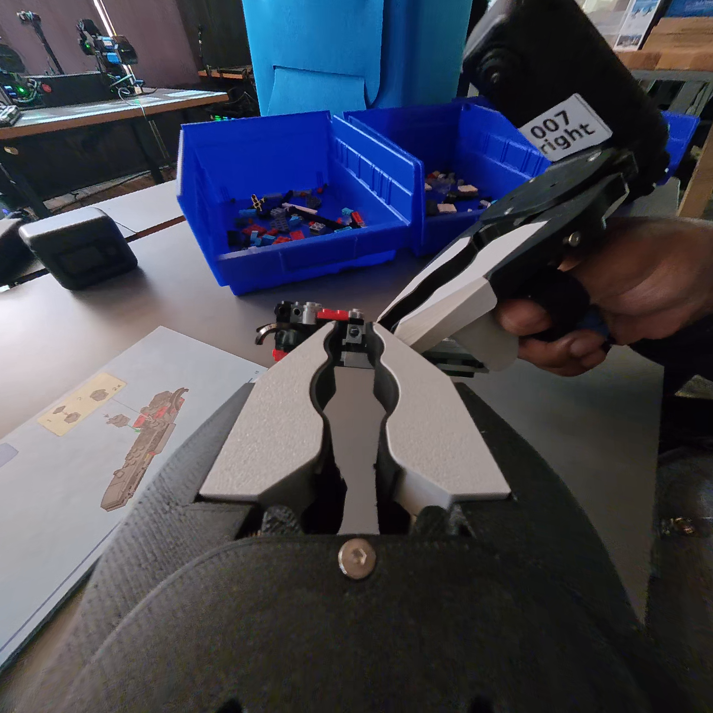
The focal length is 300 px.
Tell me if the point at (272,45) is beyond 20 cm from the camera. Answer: yes
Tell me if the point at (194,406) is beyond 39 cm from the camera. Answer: no
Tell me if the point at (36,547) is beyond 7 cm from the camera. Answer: yes
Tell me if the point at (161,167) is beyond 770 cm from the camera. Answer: no
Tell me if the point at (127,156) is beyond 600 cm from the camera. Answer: no
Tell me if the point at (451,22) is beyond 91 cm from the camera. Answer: no
